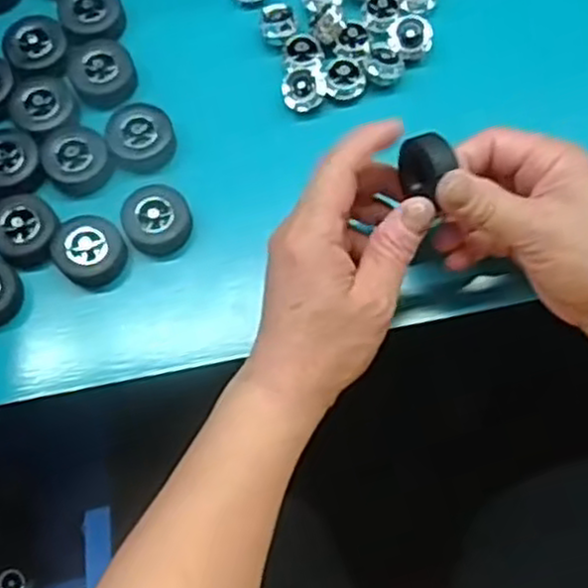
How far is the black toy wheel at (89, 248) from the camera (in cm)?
40.0
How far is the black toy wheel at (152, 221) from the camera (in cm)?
40.8
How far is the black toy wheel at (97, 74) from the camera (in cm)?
43.1
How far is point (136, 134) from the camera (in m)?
0.412
